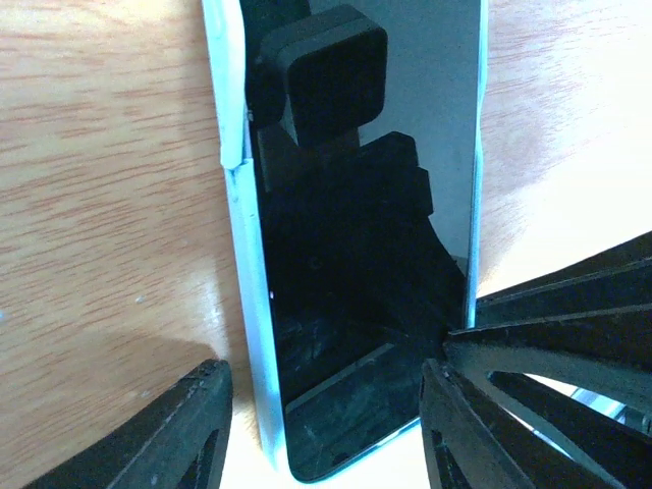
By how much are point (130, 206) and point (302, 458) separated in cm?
7.6

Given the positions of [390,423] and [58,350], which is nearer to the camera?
[58,350]

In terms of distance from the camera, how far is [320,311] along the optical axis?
0.10 meters

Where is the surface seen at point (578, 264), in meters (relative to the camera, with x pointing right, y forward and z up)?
(0.070, 0.108, -0.006)

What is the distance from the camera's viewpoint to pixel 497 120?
0.446 ft

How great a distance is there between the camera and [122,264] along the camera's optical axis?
80 millimetres

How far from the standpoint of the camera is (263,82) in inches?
3.06

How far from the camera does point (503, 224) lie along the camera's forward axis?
15.0 centimetres

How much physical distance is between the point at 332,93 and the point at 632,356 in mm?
78

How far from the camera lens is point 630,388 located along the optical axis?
75 millimetres

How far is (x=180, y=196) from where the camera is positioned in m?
0.08

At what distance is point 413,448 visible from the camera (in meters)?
0.15

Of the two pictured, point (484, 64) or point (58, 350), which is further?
point (484, 64)

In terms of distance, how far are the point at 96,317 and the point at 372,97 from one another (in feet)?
0.25

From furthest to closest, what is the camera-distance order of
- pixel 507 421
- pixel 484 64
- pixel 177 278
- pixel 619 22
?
1. pixel 619 22
2. pixel 484 64
3. pixel 177 278
4. pixel 507 421

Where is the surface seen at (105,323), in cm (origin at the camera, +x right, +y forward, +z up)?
(-4.4, 8.1, -1.7)

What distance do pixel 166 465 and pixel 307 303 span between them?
0.143 ft

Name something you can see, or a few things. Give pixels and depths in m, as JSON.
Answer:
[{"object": "light-blue phone case", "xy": [248, 265], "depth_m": 0.085}]
